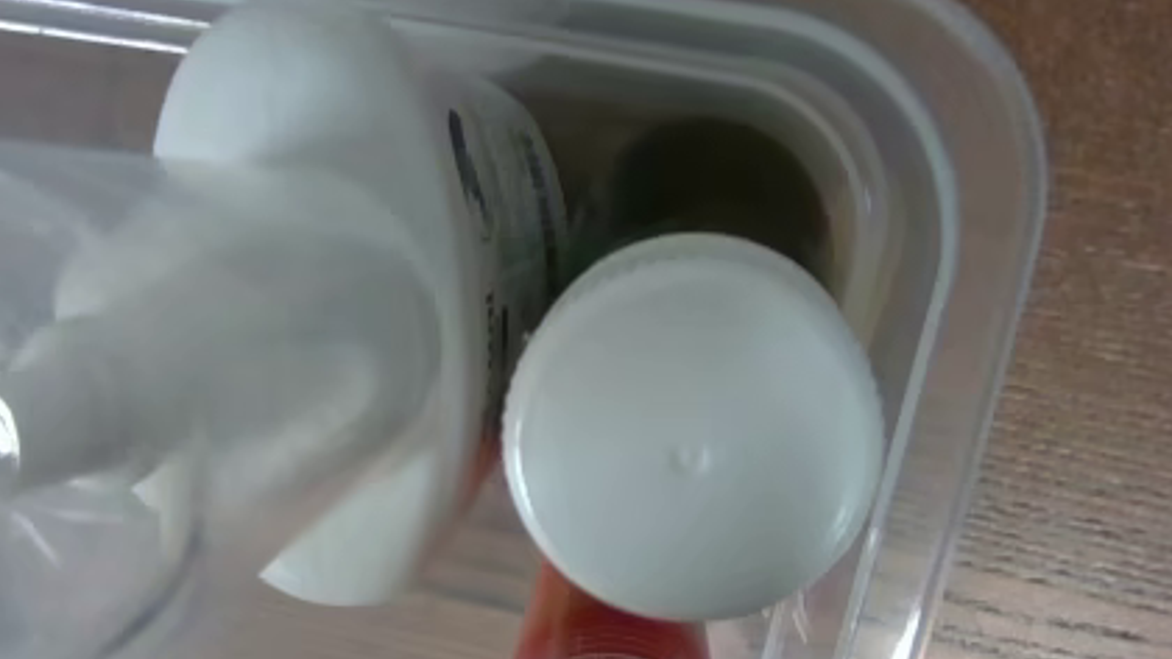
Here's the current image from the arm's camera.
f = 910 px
**Question:** Plotting raw top-origin pixel (x, y) centers on a standard y-up chart, which point sits nearer the chart's bottom, the white cap near [696, 425] or the white bottle near [305, 90]?
**Answer:** The white bottle.

**Question:** Would nudging the white bottle near [305, 90] leftward in the camera's view give it more room from the white cap near [696, 425]?
**Answer:** Yes.

**Question:** If you rotated this photo by 180 degrees, would the white cap near [696, 425] be the lower of the two, compared with the white bottle near [305, 90]?
**Answer:** No.

**Question:** If a wiper moved rightward across the whole photo, which would it pass later, the white bottle near [305, 90] or the white cap near [696, 425]?
**Answer:** The white cap.

